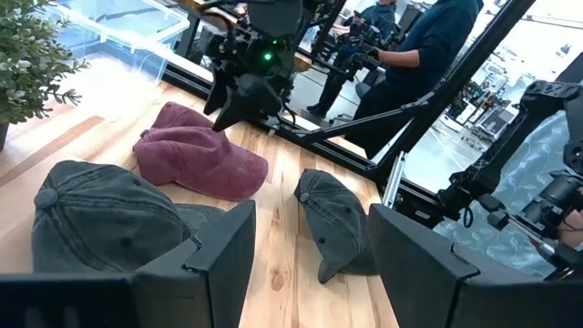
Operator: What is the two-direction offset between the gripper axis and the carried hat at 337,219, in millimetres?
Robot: Right: 57 mm, then down: 180 mm.
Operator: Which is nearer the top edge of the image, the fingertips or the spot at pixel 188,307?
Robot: The fingertips.
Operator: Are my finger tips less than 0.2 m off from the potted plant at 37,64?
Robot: No.
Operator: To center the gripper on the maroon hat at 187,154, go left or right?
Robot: Left.
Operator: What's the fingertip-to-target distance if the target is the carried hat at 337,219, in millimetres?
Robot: 363 mm.
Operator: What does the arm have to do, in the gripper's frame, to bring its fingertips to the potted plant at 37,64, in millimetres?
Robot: Left: 251 mm, then up: 52 mm, then forward: 193 mm.
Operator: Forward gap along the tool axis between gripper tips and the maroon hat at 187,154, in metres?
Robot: 0.356 m.
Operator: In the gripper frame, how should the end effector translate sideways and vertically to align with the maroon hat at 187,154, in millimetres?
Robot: Left: 183 mm, then down: 88 mm.
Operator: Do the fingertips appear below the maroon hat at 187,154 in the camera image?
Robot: Yes.
